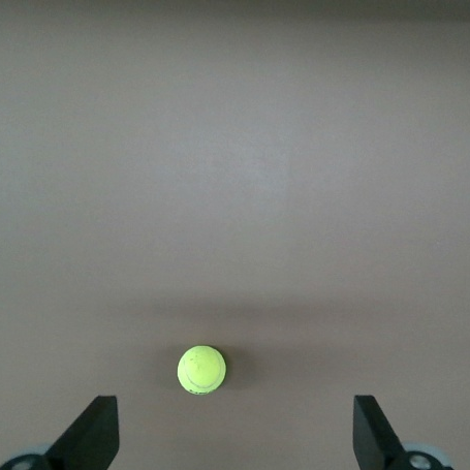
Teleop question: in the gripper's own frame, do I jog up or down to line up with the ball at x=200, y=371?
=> Down
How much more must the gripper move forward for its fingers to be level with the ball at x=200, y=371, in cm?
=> 35.8 cm
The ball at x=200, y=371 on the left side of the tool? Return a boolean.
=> True
